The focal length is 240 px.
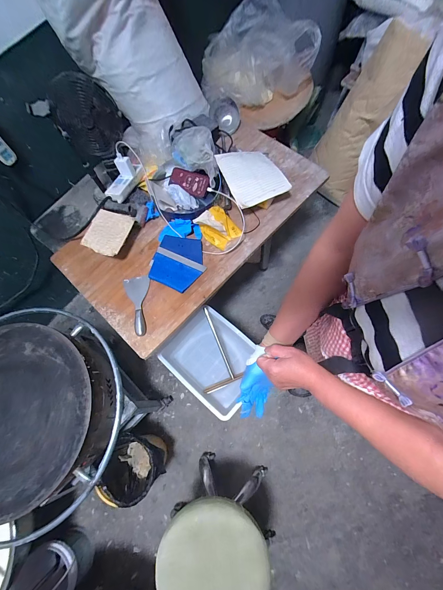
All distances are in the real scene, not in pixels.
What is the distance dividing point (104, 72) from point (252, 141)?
56.9 cm

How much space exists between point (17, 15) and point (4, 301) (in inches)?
41.38

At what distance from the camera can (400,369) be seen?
0.23m

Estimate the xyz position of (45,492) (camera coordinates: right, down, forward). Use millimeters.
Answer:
(-486, 555, 607)

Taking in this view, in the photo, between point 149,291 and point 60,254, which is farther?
point 60,254

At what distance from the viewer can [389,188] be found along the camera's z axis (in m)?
0.24

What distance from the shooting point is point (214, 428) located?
1.13m

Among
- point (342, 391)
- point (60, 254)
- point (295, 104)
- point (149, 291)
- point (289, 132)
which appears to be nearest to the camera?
point (342, 391)

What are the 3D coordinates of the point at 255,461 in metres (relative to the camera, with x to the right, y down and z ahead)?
(0.166, 0.812, 1.052)

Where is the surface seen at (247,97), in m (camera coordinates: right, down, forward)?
(0.133, -0.930, 1.295)

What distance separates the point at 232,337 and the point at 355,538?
103.8 cm

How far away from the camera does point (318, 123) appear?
1.62 meters

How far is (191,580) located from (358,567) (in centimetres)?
81.1

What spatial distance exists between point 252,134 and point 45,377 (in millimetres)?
1201

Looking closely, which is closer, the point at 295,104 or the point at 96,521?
the point at 96,521

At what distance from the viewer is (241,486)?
975mm

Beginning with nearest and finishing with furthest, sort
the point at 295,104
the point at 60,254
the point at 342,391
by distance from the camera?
the point at 342,391
the point at 60,254
the point at 295,104

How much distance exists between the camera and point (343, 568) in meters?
0.86

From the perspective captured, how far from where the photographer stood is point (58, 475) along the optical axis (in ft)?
2.02

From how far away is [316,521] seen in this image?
36.94 inches

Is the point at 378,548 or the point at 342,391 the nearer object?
the point at 342,391

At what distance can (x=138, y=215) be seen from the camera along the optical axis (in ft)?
3.17

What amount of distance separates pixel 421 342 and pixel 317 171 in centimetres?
89.1
